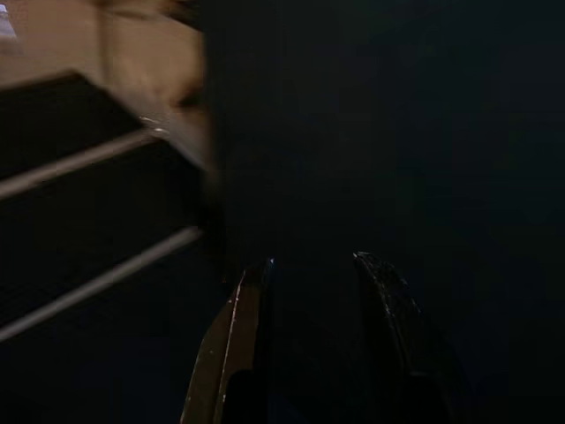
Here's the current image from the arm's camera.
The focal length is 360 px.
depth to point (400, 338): 7.3 centimetres
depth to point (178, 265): 85.2 centimetres
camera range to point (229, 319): 8.0 centimetres
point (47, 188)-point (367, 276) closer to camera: Point (367, 276)
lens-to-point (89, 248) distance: 85.0 centimetres
